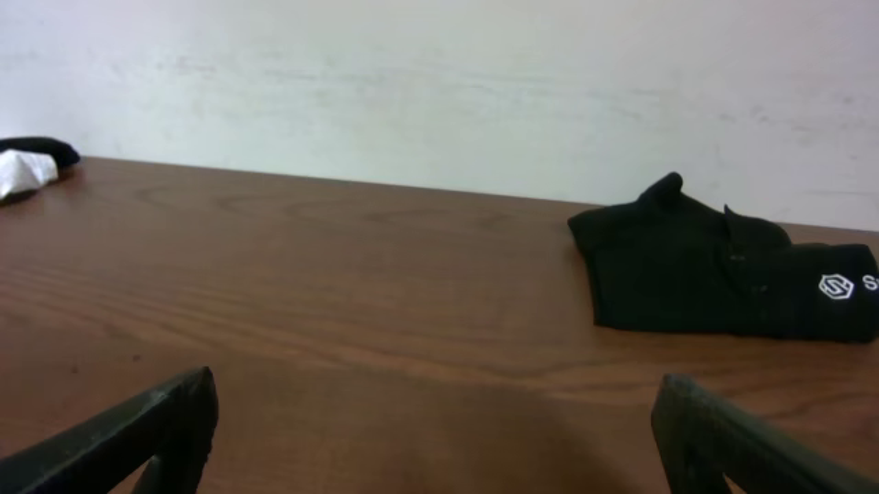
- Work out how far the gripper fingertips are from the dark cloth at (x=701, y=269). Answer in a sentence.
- The distance separating the dark cloth at (x=701, y=269) from the fingertips is 15.6 inches.
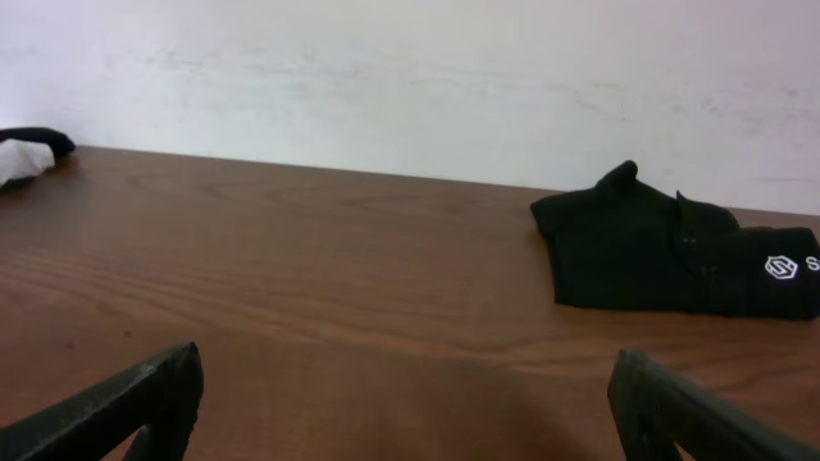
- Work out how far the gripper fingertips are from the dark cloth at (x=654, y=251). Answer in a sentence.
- The distance separating the dark cloth at (x=654, y=251) from the fingertips is 15.5 inches.
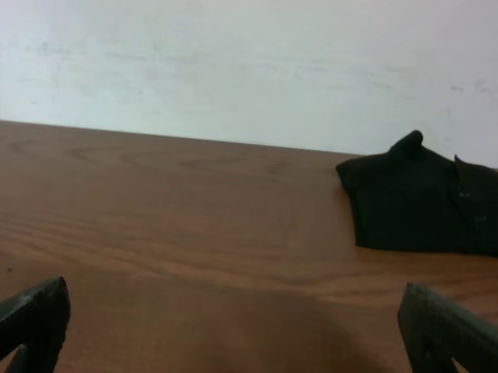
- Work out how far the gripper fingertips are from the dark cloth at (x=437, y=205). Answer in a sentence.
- The distance separating the dark cloth at (x=437, y=205) from the fingertips is 15.5 inches.
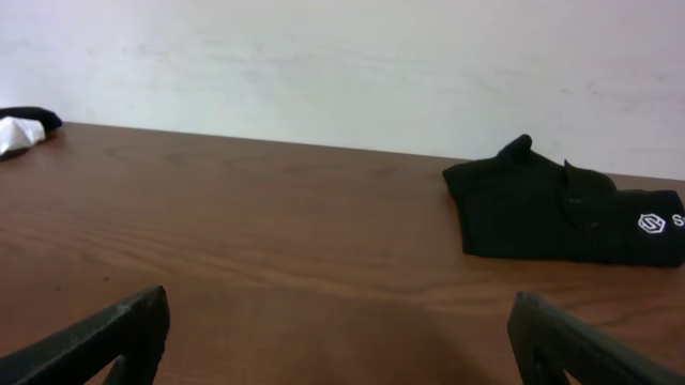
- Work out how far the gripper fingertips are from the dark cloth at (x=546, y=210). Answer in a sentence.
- The distance separating the dark cloth at (x=546, y=210) from the fingertips is 15.6 inches.
